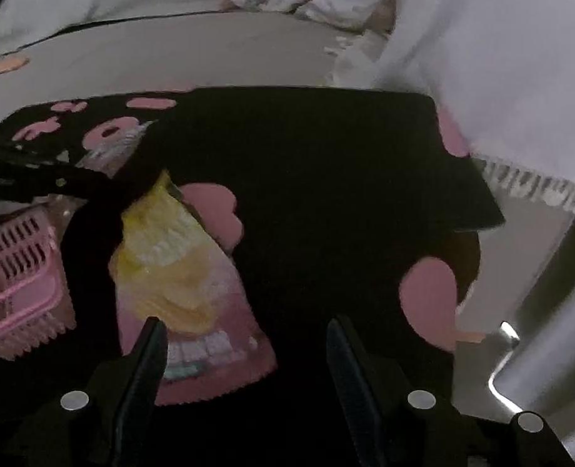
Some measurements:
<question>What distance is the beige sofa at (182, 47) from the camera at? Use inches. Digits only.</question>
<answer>23.8</answer>
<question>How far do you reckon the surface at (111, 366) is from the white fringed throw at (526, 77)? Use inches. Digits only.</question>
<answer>15.5</answer>
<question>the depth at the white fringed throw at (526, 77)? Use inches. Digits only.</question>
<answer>11.8</answer>
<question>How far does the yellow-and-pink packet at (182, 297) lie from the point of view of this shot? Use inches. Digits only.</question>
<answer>6.5</answer>
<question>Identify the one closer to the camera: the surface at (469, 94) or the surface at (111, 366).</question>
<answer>surface at (111, 366)</answer>
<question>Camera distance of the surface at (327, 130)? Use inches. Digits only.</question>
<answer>11.1</answer>
